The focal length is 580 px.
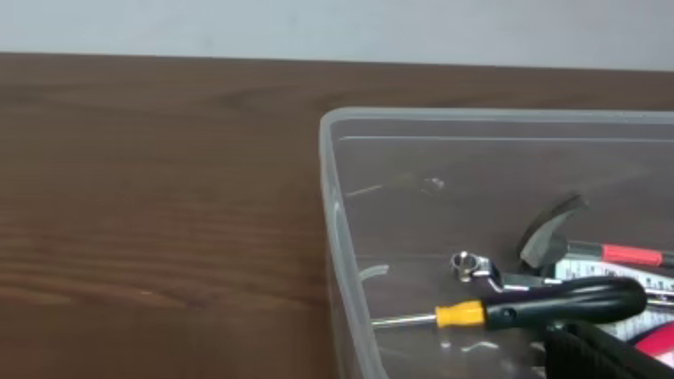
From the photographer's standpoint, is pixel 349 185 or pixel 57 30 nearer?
pixel 349 185

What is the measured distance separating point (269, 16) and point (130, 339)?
38.0cm

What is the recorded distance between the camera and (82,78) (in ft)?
1.74

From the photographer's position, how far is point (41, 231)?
0.35 m

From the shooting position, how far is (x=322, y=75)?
22.93 inches

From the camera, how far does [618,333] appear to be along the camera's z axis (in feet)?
0.95

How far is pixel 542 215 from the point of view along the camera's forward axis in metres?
0.34

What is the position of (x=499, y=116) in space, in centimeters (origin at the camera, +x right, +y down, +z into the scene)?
(8.2, -3.8, 30.2)

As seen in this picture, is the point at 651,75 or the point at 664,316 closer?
the point at 664,316

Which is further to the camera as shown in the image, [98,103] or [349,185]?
[98,103]

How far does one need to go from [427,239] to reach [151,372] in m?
0.17

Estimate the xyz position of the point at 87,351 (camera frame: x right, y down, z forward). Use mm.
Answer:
(-126, 82, 284)

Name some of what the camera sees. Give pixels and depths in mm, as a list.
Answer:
- yellow-collared screwdriver (552,305): 296 mm

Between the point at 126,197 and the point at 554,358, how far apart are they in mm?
340

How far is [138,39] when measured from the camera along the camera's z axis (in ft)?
1.88

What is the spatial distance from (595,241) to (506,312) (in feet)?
0.36

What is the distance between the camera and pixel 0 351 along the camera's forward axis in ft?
0.91

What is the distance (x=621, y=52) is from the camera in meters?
0.64
